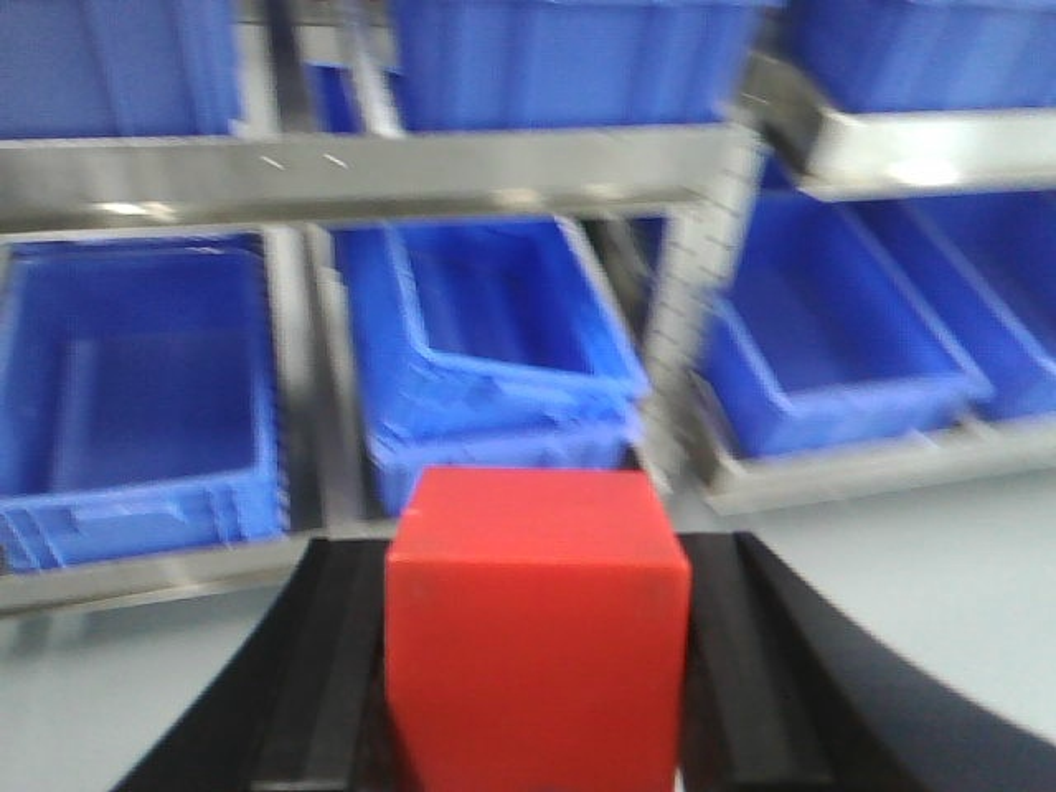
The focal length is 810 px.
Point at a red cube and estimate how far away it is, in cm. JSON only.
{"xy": [537, 598], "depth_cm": 9.1}
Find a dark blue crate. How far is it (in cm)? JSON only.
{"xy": [141, 446], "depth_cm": 112.1}
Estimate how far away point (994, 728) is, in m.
0.07
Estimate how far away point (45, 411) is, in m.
1.11
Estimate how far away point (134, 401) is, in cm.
117.1
